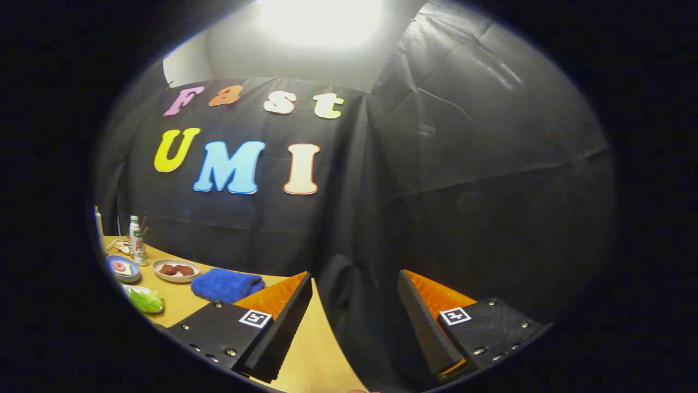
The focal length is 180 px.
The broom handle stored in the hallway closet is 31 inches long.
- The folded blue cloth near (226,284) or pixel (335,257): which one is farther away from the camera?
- Pixel (335,257).
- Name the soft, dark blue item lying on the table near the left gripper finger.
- It is a folded blue cloth, like a towel.
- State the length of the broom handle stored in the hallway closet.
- 31 inches
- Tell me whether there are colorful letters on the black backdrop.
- Yes, there are.
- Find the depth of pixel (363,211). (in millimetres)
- 807 millimetres.
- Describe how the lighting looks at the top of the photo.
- A bright, overexposed light glares at the top of the view.
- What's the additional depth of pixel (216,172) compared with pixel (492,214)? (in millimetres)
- 394 millimetres.
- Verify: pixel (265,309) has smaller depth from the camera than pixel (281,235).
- Yes.
